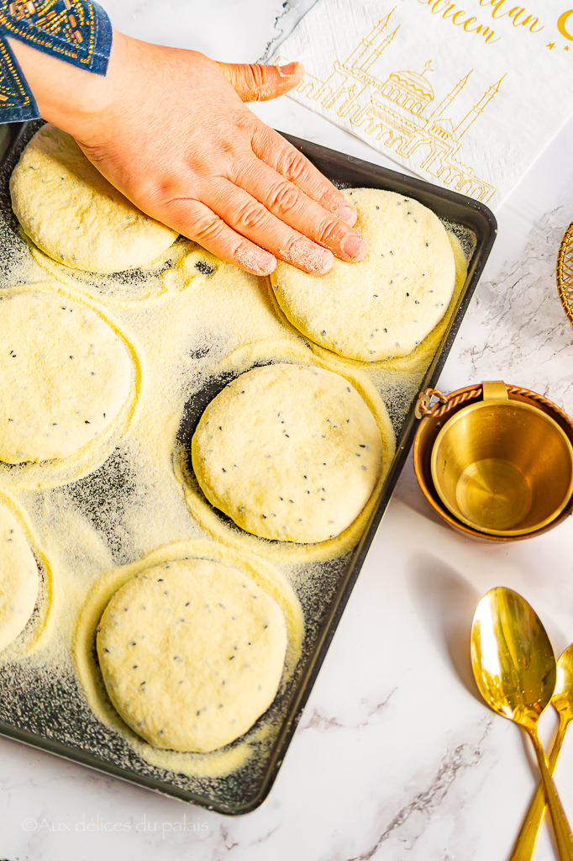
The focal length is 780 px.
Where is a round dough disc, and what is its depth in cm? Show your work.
Location: (191, 653)
Opposite edges: (176, 750), (206, 561)
Span in pixels = sqrt((206 - 176)**2 + (750 - 561)**2) = 191 px
Actual span ~ 10.0 cm
Depth = focal length * actual span / span in pixels = 780 * 10.0 / 191 = 40.8 cm
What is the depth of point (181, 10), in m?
0.554
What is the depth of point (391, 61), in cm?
54.1
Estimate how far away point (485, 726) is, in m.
0.432
